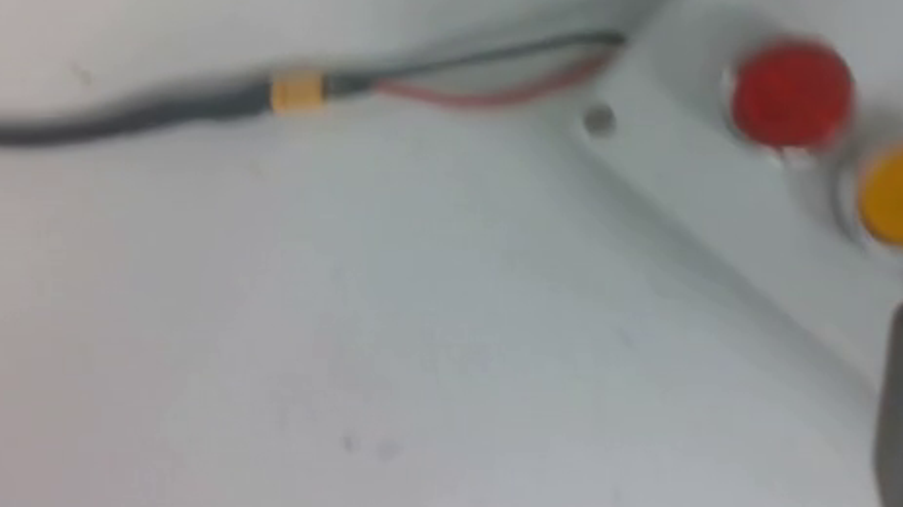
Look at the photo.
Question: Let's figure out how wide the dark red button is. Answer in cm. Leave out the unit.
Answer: 2.5

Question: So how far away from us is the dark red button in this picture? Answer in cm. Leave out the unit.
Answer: 25.2

